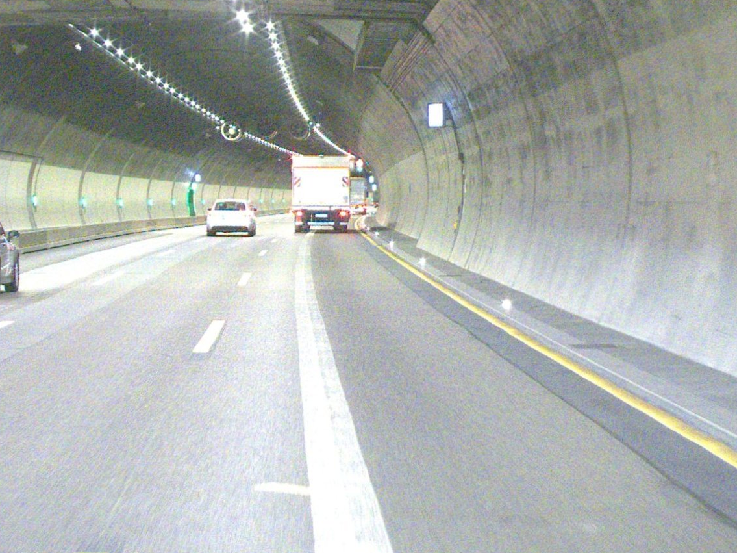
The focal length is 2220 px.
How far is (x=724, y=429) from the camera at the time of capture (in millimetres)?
14519

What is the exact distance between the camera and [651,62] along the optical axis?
78.6ft

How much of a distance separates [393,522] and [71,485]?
2.19 metres

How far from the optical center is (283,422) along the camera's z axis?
15.5 metres

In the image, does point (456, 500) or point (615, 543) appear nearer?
point (615, 543)

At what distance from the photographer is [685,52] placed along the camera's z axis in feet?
71.4

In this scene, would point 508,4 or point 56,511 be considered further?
point 508,4

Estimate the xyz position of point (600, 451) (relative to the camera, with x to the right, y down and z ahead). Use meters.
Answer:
(1.45, 1.08, 13.93)

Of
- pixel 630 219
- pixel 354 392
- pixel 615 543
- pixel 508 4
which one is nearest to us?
pixel 615 543

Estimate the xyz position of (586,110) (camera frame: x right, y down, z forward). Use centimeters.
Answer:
(294, -222, 3000)

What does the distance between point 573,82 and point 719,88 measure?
10.4 meters

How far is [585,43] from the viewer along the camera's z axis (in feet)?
92.5

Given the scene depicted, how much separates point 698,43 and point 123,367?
617 cm

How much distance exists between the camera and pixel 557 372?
65.9 ft

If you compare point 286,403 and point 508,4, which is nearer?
point 286,403

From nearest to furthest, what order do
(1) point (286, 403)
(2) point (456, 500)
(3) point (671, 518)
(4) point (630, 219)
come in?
(3) point (671, 518), (2) point (456, 500), (1) point (286, 403), (4) point (630, 219)

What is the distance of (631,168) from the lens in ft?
87.4

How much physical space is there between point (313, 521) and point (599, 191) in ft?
63.3

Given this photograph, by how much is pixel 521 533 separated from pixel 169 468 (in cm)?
302

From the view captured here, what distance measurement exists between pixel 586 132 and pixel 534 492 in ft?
62.4

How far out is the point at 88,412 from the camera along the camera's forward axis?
52.6 feet

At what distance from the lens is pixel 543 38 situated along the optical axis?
3143 cm

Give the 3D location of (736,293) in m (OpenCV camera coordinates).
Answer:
(3.20, 0.14, 19.38)
